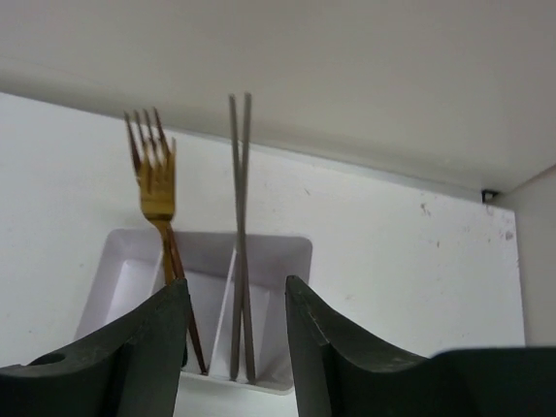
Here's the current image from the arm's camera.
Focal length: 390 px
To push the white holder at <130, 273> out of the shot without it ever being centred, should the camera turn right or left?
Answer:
Right.
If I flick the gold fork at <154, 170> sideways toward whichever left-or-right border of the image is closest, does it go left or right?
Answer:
Left.
